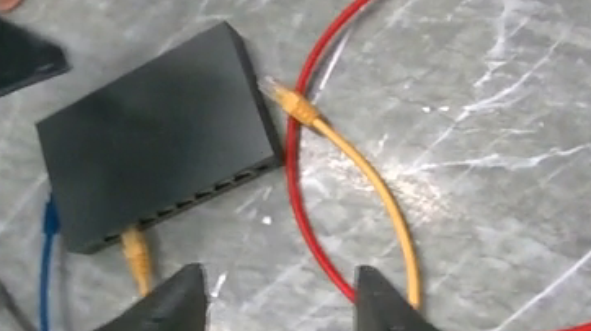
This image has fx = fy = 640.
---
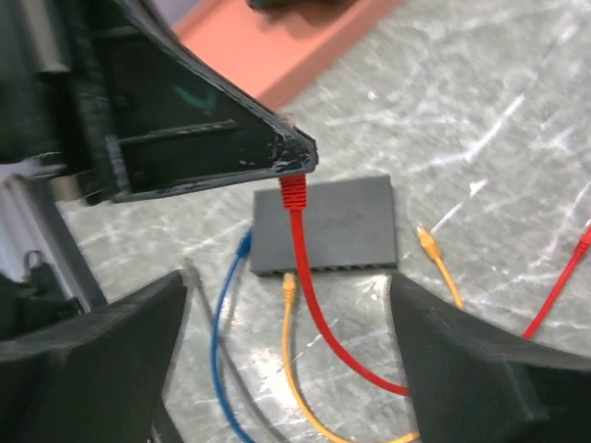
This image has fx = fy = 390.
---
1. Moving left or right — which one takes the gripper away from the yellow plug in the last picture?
left
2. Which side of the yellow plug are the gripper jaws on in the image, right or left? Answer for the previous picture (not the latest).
right
